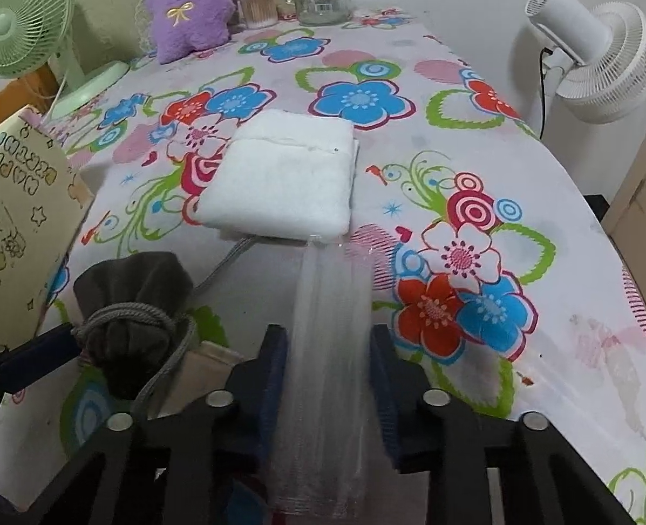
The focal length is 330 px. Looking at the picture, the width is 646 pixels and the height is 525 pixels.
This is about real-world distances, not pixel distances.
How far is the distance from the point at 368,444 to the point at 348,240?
3.69 inches

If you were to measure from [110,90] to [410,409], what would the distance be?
1.883 ft

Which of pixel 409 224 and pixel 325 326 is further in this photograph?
pixel 409 224

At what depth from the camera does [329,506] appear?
0.304 ft

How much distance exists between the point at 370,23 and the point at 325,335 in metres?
0.452

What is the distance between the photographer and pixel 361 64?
28.5cm

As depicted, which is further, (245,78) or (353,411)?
(245,78)

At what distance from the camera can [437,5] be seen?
1.535ft

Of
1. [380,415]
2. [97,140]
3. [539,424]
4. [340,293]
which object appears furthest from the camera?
[97,140]

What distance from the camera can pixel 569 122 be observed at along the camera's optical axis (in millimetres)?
681

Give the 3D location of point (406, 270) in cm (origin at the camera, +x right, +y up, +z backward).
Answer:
(3.8, -0.4, -14.7)

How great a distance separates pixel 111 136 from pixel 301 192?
268mm

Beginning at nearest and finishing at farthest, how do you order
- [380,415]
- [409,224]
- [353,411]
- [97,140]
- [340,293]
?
[380,415] < [353,411] < [340,293] < [409,224] < [97,140]

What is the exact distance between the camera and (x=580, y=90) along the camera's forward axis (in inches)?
15.68

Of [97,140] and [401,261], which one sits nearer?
[401,261]

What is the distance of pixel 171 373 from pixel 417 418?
0.308ft

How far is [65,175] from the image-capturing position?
181 millimetres

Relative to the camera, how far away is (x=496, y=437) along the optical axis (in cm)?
6.7

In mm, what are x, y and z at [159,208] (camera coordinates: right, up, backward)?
(-106, 35, -195)

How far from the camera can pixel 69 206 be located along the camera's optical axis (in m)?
0.187

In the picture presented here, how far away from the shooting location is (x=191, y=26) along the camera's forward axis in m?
0.369

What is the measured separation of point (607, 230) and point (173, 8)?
1468 millimetres

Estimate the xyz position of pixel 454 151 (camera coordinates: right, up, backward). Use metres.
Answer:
(0.083, 0.069, -0.190)
